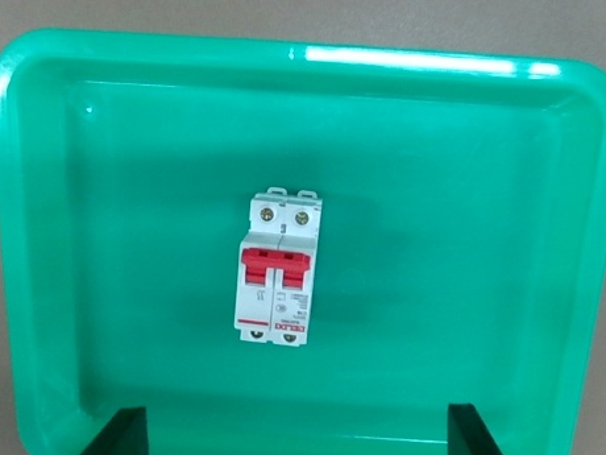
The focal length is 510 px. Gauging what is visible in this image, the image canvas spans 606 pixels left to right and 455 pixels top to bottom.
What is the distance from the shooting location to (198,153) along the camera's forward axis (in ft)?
0.974

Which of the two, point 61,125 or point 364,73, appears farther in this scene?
point 61,125

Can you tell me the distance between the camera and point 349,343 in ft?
1.038

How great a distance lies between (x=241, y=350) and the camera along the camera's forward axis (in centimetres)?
32.3

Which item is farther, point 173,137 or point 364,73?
point 173,137

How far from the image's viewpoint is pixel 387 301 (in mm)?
308

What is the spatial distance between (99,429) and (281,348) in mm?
133

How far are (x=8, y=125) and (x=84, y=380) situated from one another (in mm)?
165

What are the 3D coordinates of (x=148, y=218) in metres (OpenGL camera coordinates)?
(-0.091, 0.005, -0.308)

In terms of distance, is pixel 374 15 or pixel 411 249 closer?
pixel 374 15

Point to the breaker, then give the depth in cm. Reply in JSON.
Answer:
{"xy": [278, 271], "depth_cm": 23.8}

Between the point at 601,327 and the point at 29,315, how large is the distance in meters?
0.339

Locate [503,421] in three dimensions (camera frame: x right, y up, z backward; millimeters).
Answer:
(130, -125, -320)

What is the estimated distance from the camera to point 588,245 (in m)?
0.262

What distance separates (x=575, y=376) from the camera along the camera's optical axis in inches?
11.09

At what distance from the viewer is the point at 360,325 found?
313mm

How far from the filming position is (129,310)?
323 millimetres

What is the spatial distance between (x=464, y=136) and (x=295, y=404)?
19.6 cm
